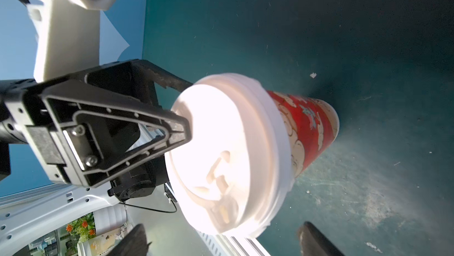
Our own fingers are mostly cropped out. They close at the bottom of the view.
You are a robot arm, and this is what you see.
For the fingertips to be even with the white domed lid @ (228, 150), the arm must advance 2 cm.
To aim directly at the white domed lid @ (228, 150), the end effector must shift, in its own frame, up.
